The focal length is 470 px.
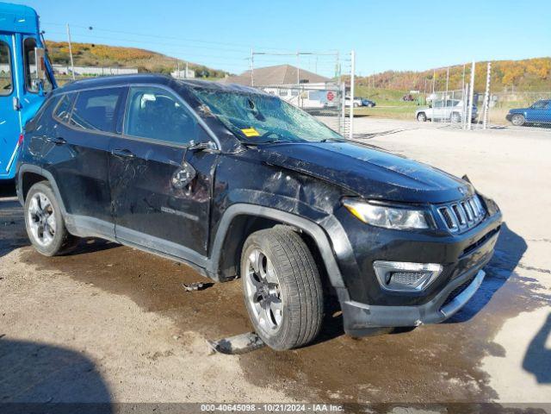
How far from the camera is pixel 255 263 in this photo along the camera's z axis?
125 inches

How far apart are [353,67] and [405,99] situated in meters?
53.1

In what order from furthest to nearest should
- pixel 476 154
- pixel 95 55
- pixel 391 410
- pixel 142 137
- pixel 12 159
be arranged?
pixel 95 55, pixel 476 154, pixel 12 159, pixel 142 137, pixel 391 410

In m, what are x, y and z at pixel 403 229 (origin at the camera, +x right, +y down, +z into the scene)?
(0.73, 0.13, 2.69)

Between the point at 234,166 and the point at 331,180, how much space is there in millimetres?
712

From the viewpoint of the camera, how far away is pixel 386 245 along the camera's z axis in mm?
2656

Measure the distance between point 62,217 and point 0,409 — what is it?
235 cm

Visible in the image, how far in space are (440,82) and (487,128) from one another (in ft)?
166

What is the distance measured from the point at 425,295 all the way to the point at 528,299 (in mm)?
1875

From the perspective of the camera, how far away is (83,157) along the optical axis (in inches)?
165

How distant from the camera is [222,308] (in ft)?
12.5

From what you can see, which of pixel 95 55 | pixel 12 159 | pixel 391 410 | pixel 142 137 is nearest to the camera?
pixel 391 410

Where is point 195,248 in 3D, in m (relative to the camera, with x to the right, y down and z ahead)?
(-0.58, 0.30, 3.43)

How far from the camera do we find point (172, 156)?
11.5ft

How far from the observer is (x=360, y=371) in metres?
2.96

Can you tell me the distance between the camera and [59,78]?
1041 centimetres

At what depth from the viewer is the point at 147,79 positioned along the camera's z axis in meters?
3.89

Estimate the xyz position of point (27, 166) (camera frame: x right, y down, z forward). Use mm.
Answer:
(-2515, -416, 4789)

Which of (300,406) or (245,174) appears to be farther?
(245,174)

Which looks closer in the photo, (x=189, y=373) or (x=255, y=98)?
(x=189, y=373)

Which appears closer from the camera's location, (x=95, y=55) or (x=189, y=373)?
(x=189, y=373)

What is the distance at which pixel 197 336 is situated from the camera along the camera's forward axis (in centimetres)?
332

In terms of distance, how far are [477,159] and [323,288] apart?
10054 mm
